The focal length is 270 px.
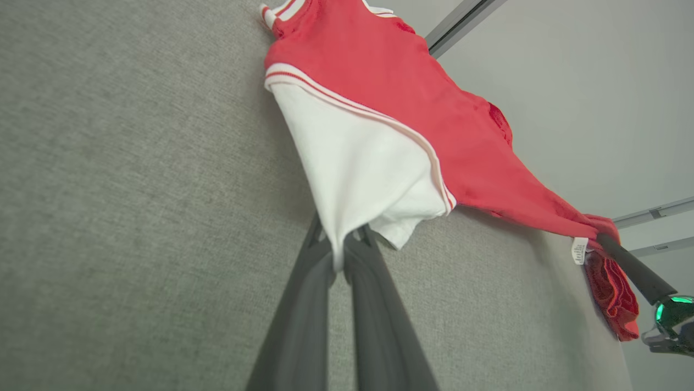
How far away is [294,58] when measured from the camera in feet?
0.54

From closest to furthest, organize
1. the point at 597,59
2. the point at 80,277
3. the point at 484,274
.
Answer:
the point at 80,277, the point at 484,274, the point at 597,59

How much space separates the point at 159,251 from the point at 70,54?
0.334 ft

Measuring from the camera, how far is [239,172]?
0.469 ft

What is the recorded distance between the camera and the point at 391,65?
0.23 metres

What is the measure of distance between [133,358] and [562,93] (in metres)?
0.94

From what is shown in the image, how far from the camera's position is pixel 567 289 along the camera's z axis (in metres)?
0.35

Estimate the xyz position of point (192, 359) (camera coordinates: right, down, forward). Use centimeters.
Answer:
(-6.3, 6.7, 10.8)

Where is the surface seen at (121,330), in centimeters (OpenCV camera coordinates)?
(-8.5, 5.1, 9.9)

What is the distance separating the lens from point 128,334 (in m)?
0.10

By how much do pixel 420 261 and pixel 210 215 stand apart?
14.6cm

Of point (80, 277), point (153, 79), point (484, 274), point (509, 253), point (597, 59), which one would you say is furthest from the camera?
point (597, 59)

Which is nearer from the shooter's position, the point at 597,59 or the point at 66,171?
the point at 66,171

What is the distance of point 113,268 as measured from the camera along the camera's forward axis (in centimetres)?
10.3

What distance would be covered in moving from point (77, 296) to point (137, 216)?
3.5 cm

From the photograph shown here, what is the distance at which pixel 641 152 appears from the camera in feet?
2.54

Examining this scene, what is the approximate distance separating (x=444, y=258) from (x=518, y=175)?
0.431ft

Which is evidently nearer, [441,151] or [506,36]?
[441,151]

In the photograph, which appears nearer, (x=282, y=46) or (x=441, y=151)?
(x=282, y=46)

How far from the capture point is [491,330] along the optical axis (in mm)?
223

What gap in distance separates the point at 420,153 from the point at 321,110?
0.243 ft

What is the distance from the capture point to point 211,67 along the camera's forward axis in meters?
0.15

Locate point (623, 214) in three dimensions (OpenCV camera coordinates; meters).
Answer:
(1.107, 0.076, 1.013)
